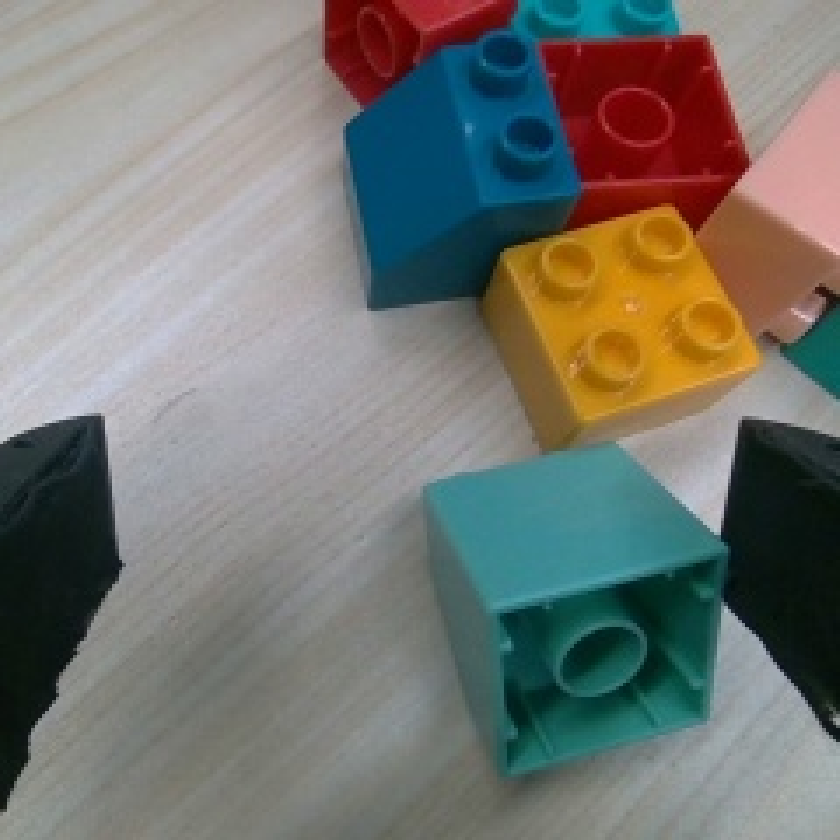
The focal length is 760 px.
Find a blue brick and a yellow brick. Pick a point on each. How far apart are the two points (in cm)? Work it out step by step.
Blue brick: pixel (467, 183), depth ≈ 11.7 cm
Yellow brick: pixel (610, 316), depth ≈ 11.9 cm
Gap across the image ≈ 3.1 cm
Depth gap = 11.9 − 11.7 = 0.2 cm
Distance = √(gap across the image² + depth gap²) = √(3.1² + 0.2²) = 3.1 cm
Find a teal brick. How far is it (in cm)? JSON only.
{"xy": [579, 565], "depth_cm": 8.4}
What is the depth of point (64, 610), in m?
0.08
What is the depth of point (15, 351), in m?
0.14
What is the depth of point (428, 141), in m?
0.12
